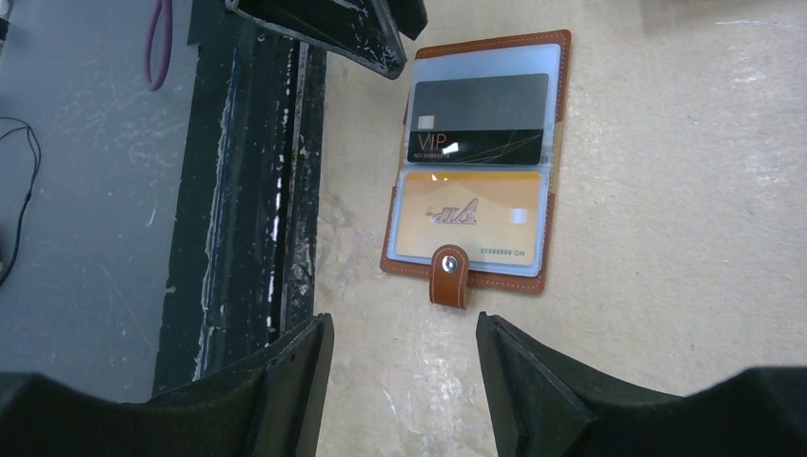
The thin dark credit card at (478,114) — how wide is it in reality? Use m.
Approx. 0.053 m.

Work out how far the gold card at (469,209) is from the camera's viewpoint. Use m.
Approx. 0.248 m.

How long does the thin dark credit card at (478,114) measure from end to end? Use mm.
Approx. 84 mm.

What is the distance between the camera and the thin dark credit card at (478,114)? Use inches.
Approx. 9.9 in.

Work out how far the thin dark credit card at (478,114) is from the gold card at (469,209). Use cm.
Approx. 5.9 cm.

